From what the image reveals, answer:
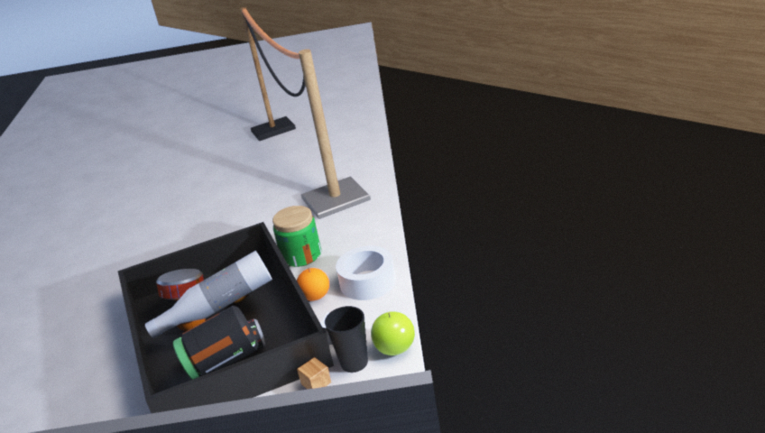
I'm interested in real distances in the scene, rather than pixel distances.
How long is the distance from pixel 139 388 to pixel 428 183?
7.940ft

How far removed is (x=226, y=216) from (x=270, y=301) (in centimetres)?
36.9

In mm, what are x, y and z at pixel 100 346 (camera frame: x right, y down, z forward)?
(-526, 243, 1518)

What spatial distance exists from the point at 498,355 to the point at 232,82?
4.048 feet

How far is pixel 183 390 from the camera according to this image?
1283 millimetres

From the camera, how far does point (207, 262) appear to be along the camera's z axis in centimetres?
164.8

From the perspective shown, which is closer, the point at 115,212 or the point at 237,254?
the point at 237,254

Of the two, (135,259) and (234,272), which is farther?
(135,259)

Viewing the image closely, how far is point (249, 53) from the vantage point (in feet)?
8.954

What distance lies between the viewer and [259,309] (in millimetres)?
1535

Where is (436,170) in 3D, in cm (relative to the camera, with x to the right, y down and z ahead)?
(25.0, -21.2, 378.5)

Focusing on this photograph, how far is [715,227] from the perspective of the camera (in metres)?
3.102

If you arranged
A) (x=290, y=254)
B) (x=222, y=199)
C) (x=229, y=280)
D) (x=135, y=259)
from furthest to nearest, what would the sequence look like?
(x=222, y=199), (x=135, y=259), (x=290, y=254), (x=229, y=280)

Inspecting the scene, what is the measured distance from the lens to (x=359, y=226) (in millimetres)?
1731

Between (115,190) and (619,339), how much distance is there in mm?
1647

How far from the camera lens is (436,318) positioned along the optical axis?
290.0 centimetres

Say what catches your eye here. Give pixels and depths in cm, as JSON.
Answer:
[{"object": "cup", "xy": [348, 340], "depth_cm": 131.0}, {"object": "can", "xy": [178, 282], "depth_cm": 148.5}]

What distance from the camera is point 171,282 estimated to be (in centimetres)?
148.6
